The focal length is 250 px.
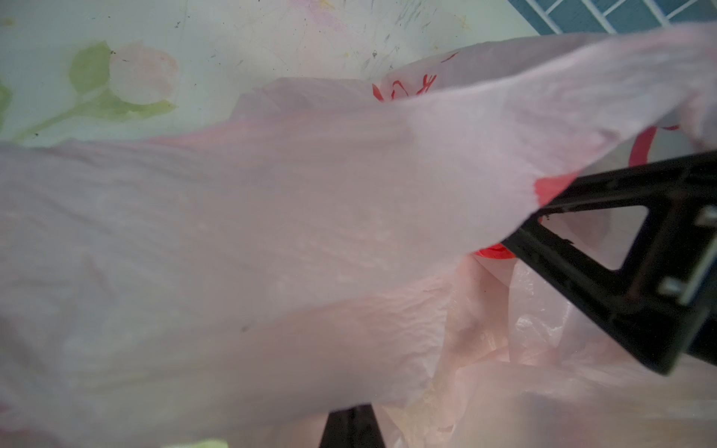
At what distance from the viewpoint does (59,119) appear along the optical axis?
152mm

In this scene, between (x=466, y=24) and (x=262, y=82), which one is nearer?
(x=262, y=82)

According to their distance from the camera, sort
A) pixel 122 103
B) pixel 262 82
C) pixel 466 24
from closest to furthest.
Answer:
pixel 122 103, pixel 262 82, pixel 466 24

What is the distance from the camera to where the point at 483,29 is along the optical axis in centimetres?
34.4

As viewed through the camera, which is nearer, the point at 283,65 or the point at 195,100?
the point at 195,100

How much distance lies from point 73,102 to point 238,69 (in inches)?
4.11

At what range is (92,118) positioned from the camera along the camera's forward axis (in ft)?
0.519

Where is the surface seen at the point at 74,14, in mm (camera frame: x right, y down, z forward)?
(-179, -139, 164)

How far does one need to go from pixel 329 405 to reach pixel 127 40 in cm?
26.0

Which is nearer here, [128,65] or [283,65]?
[128,65]

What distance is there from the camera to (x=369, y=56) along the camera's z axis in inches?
10.04

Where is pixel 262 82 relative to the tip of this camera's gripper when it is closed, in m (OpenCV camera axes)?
(-0.072, -0.172, 0.112)

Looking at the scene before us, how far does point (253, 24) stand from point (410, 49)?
16.7 cm

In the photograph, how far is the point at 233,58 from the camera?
0.656 feet

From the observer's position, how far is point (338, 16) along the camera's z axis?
0.813ft

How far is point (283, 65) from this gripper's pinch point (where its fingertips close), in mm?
234

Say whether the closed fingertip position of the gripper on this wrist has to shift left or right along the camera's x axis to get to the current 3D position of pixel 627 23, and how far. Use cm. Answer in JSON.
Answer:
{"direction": "right", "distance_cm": 41.4}

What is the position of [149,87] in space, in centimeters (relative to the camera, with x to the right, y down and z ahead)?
(-13.9, -9.9, 17.3)

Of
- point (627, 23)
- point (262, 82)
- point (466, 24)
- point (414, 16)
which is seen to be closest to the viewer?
point (262, 82)

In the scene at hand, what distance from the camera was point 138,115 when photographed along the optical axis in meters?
0.168

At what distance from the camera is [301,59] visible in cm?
22.3

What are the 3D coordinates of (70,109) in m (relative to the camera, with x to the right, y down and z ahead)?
(-0.172, -0.077, 0.155)

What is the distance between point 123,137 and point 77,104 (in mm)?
29

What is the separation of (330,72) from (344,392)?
0.244 m

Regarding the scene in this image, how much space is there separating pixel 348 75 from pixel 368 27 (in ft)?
0.217

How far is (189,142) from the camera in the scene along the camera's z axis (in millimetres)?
178
